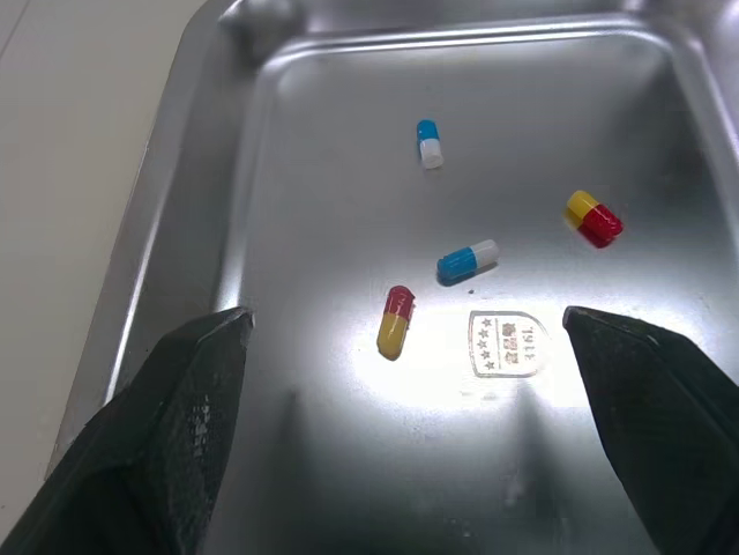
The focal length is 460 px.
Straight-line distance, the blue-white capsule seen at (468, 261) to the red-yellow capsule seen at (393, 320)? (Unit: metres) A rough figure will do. That's roughly 0.03 metres.
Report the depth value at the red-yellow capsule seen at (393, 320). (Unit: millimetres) It's 133 millimetres away.
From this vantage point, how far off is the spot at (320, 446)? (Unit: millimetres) Roughly 124 millimetres.
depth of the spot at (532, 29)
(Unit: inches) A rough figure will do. 7 inches.
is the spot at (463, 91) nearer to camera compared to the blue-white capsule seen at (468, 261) No.
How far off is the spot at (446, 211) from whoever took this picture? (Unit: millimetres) I'd say 154 millimetres.
